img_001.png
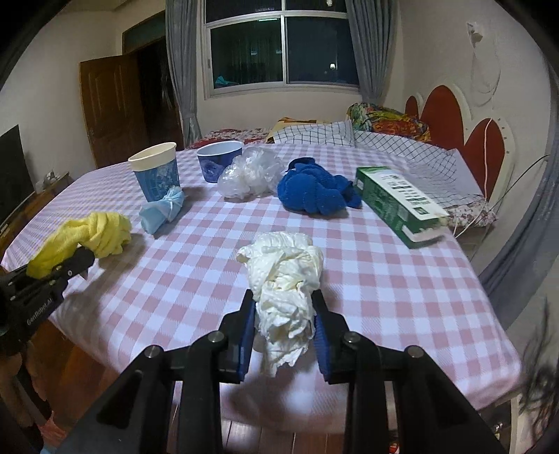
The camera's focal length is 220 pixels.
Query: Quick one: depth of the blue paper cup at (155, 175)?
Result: 0.231 m
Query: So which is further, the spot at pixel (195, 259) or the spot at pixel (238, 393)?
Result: the spot at pixel (195, 259)
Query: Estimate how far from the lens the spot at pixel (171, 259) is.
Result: 0.192 m
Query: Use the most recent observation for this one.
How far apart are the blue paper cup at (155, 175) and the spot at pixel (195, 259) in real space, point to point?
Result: 0.135 m
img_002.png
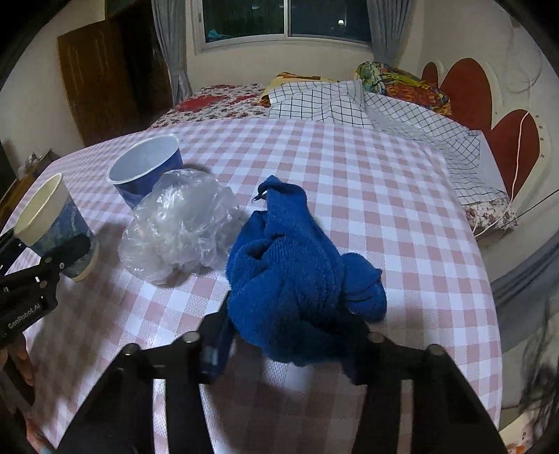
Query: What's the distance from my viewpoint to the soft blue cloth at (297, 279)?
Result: 0.092 m
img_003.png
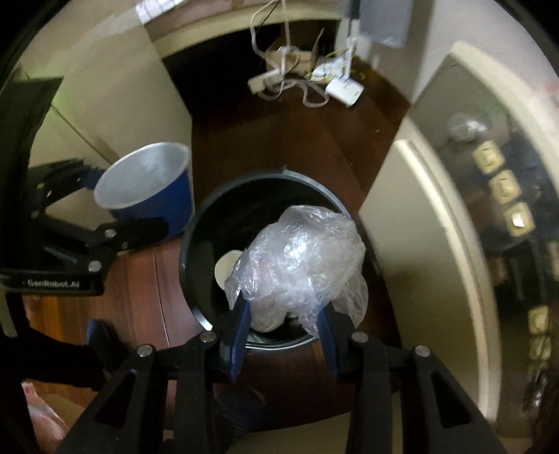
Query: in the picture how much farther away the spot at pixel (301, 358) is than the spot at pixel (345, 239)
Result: 0.312 m
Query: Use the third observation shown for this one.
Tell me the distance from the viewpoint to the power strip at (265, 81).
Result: 0.657 m
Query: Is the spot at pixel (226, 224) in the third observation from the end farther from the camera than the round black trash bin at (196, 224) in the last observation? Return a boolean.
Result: false
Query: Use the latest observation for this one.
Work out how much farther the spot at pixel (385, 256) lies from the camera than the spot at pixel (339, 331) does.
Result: 0.311 m
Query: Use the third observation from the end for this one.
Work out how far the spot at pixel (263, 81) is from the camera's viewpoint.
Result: 1.787 m
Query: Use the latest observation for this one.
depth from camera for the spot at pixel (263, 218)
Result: 0.386 m
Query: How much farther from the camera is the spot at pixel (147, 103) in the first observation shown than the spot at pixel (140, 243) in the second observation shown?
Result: 1.954 m
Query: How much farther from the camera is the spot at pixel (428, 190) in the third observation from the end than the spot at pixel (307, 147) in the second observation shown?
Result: 0.556 m
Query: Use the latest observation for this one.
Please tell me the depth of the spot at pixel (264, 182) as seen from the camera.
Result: 0.295 m
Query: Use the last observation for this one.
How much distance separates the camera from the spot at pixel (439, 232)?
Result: 0.201 m
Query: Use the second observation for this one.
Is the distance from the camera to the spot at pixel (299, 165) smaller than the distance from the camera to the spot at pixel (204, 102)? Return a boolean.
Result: true
